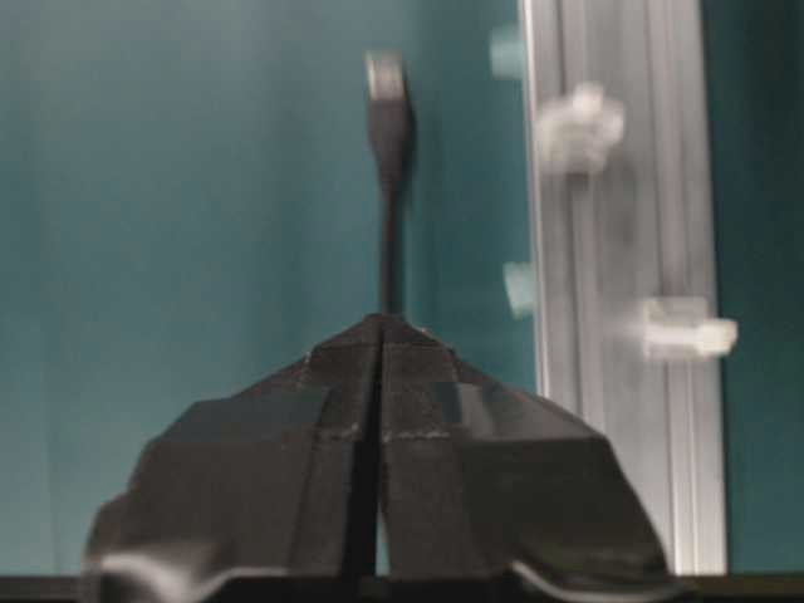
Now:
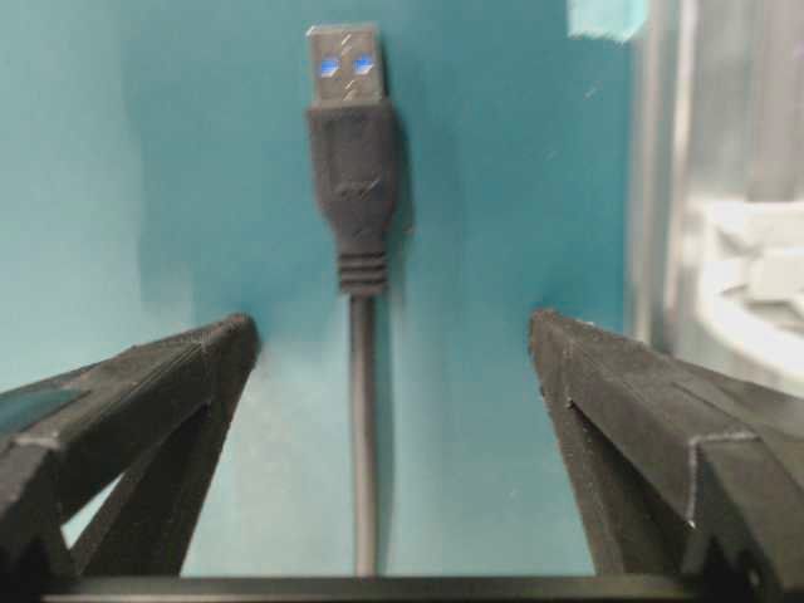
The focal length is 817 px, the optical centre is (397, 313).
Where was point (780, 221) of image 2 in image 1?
[583, 114]
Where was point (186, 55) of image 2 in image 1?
[308, 71]
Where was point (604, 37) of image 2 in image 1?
[505, 59]
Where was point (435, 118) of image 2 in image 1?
[426, 98]
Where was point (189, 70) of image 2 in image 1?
[309, 77]
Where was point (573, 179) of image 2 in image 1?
[495, 128]
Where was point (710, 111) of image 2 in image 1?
[544, 65]
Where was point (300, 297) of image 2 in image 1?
[355, 193]
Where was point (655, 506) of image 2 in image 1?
on the gripper
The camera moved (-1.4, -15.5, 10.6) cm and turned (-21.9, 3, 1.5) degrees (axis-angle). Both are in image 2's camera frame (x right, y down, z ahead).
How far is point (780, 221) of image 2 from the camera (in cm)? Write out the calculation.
Match in image 1: (583, 114)
Lens distortion: small
With the camera's turn undone = (583, 114) rotated by (21.9, -3, -1.5) degrees = (559, -272)
Parallax in y = -272 - 221 = -493 px
Pixels from centre = -272 - 313 = -585 px
Depth = (focal length · move down - pixels from centre · move ahead) / parallax = (817 · (-15.5) - (-585) · 10.6) / (-493) = (-12663.5 - (-6201)) / (-493) = -6462.5 / (-493) = 13.1 cm
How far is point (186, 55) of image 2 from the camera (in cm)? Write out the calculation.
Match in image 1: (308, 71)
Lens distortion: small
With the camera's turn undone = (308, 71) rotated by (21.9, -3, -1.5) degrees = (226, -335)
Parallax in y = -335 - 55 = -390 px
Pixels from centre = -335 - 313 = -648 px
Depth = (focal length · move down - pixels from centre · move ahead) / parallax = (817 · (-15.5) - (-648) · 10.6) / (-390) = (-12663.5 - (-6868.8)) / (-390) = -5794.7 / (-390) = 14.9 cm
